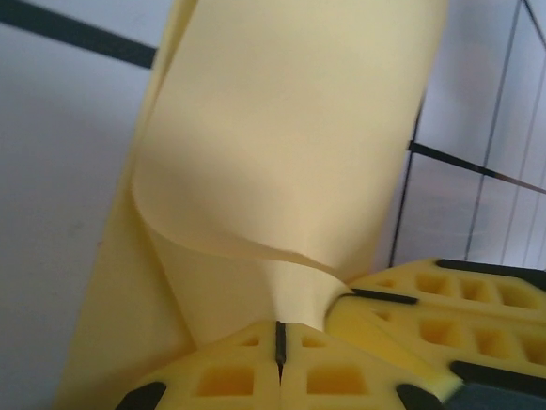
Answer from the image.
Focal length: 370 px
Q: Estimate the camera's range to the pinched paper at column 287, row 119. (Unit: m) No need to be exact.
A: Around 0.09 m.
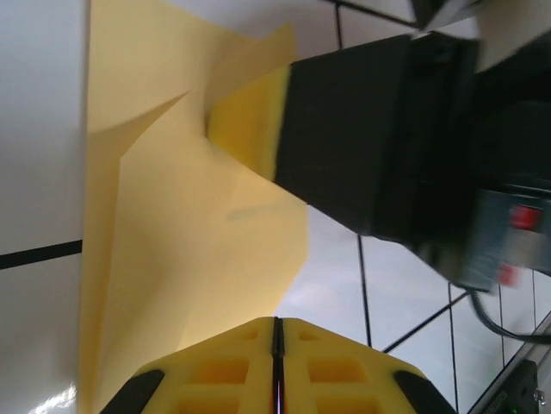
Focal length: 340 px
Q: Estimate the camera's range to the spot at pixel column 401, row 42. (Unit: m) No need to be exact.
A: Around 0.09 m.
